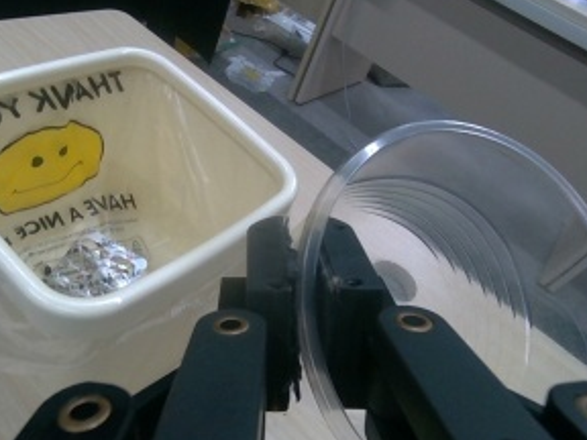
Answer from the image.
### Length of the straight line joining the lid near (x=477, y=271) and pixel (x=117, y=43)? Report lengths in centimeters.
53.6

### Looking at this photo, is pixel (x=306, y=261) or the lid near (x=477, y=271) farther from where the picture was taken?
lid near (x=477, y=271)

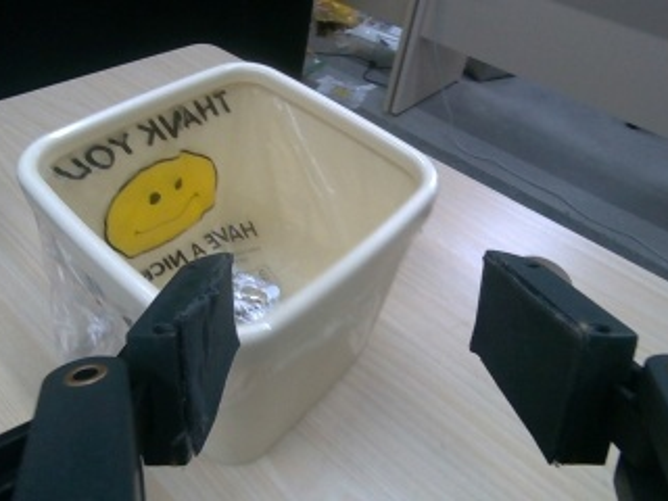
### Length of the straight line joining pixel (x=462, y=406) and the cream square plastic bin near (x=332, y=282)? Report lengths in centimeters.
18.3

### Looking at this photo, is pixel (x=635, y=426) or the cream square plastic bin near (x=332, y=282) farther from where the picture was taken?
cream square plastic bin near (x=332, y=282)

